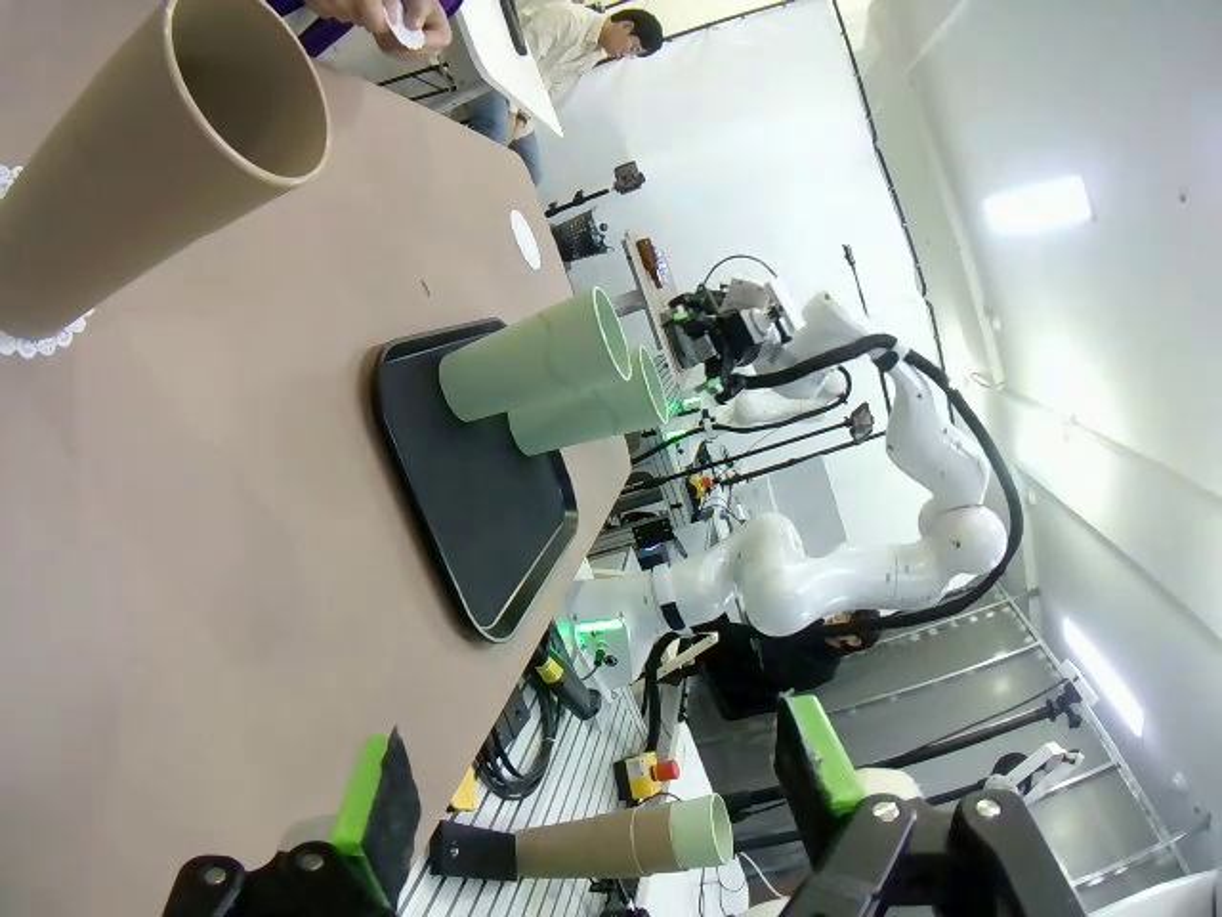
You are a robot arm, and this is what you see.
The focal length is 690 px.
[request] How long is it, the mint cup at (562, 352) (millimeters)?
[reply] close to 168 mm
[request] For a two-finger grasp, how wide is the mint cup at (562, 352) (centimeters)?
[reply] The mint cup at (562, 352): about 7.1 cm.
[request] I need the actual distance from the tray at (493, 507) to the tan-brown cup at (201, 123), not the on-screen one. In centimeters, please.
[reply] It comes to 50.9 cm.
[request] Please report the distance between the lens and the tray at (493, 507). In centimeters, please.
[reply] The tray at (493, 507) sits about 64.3 cm away.
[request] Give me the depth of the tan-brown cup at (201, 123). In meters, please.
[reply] About 0.150 m.
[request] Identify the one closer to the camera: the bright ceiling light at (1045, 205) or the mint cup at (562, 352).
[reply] The nearer one is the mint cup.
